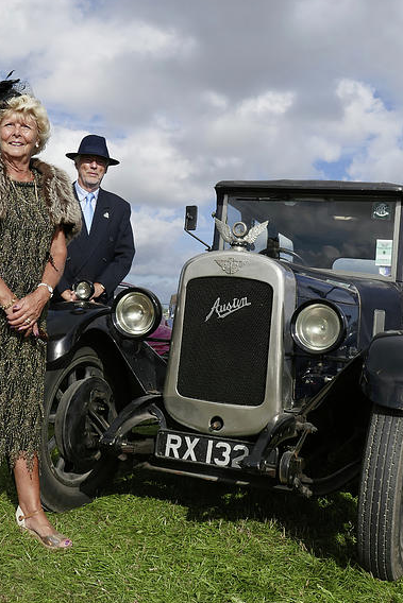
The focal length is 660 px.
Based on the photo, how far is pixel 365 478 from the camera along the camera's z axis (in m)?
2.76

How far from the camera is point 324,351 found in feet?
10.1

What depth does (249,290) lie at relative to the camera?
10.3 feet

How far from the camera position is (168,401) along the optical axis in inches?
130

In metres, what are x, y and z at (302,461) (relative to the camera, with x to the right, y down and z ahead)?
(0.46, 0.72, 3.03)

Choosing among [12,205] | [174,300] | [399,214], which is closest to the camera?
[12,205]

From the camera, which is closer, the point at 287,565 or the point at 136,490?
the point at 287,565

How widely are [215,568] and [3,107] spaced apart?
7.21 feet

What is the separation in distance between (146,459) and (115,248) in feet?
4.93

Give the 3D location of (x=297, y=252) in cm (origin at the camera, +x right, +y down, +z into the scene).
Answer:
(65, -34, 449)

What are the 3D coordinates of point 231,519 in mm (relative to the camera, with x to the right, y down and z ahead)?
(153, 1113, 3474)

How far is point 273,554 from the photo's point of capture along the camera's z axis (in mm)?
3049

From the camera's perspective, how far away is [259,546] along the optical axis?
10.3 feet

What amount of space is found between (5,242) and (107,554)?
1.41 m

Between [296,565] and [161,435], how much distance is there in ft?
2.63

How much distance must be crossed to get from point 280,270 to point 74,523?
157 centimetres

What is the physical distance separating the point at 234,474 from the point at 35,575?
89cm

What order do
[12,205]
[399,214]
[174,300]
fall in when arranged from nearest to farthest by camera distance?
1. [12,205]
2. [174,300]
3. [399,214]

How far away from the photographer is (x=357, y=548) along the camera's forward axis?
2.79 m

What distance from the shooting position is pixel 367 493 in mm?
2743

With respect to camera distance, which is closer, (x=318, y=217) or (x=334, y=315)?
(x=334, y=315)

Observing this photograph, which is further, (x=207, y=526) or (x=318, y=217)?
(x=318, y=217)

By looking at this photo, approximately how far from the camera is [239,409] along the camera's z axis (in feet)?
10.2
